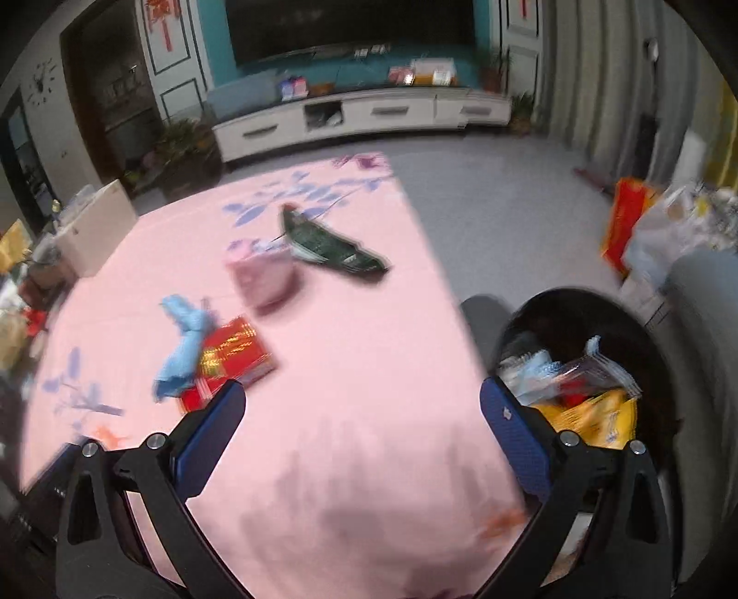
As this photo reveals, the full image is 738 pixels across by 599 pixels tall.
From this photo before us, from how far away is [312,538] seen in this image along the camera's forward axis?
0.442ft

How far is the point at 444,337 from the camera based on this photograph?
0.229 metres

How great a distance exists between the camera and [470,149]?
1531 millimetres

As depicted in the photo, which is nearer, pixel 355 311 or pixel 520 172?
pixel 355 311

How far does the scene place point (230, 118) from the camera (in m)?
1.406

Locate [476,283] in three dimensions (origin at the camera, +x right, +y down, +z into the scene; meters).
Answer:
(0.333, -0.051, 0.815)

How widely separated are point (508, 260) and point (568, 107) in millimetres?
1909

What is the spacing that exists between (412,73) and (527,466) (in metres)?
2.201

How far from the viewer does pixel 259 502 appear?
0.497 feet

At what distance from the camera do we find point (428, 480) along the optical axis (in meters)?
0.157

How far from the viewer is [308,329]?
247 mm

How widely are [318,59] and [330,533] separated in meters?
2.173

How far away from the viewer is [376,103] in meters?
1.466

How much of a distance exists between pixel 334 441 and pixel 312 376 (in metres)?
0.056

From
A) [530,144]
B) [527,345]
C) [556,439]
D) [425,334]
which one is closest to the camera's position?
[556,439]

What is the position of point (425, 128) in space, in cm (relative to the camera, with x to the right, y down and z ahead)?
(42.8, -122.1, 173.2)

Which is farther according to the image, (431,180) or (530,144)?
(530,144)
